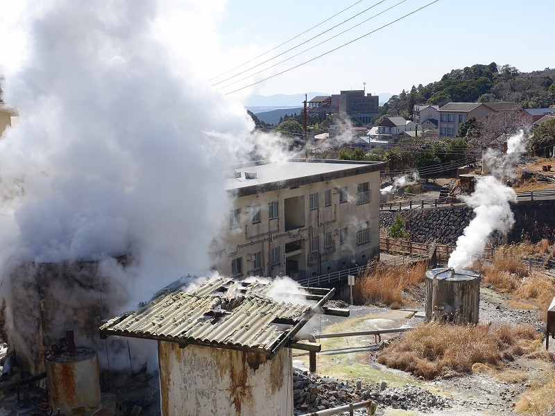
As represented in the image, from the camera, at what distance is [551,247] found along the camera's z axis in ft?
108

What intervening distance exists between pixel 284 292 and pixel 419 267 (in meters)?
18.2

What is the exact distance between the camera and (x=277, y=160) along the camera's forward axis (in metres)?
32.6

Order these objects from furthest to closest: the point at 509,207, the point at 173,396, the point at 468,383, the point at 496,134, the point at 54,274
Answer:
the point at 496,134, the point at 509,207, the point at 468,383, the point at 54,274, the point at 173,396

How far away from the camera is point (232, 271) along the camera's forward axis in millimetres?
22406

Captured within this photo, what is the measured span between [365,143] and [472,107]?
14845 mm

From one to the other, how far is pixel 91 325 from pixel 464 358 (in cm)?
936

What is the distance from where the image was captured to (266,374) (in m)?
8.87

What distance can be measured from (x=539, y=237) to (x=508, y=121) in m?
26.9

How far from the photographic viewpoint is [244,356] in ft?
28.3

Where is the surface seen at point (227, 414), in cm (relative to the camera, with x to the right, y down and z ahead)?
(-74, 304, 883)

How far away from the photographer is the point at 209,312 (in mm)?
9461

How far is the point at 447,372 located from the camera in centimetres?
1520

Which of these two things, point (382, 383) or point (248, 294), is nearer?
point (248, 294)

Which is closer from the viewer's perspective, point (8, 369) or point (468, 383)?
point (8, 369)

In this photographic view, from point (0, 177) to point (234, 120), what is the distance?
22.5ft

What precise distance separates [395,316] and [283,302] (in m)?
12.4

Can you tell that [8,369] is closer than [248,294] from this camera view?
No

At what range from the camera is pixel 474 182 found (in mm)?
39500

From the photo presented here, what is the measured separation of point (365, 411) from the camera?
12219 millimetres

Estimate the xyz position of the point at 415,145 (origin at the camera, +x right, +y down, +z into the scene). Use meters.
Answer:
(12.53, -5.71, 54.69)

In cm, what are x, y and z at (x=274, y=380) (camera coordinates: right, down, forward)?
(-5, 258, 901)

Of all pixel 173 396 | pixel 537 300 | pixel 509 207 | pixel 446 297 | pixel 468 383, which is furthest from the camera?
pixel 509 207
